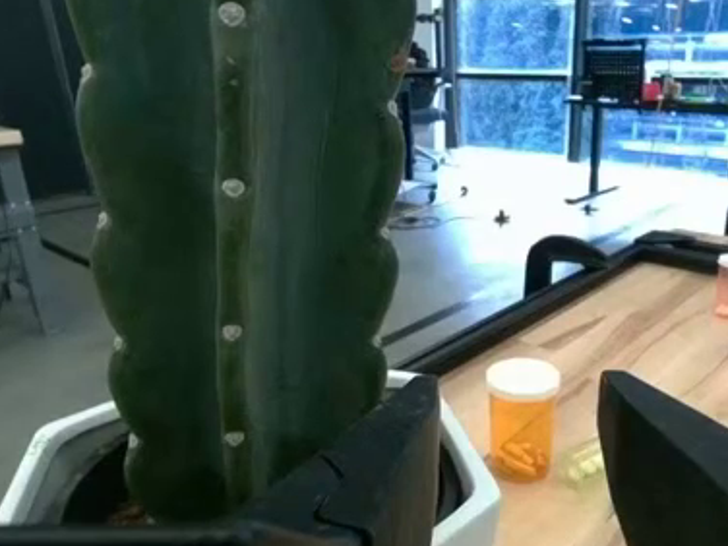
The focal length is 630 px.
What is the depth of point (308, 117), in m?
0.132
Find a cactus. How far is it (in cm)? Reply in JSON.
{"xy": [244, 31], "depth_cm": 10.9}
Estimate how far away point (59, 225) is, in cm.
381.9
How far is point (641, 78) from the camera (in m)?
3.621
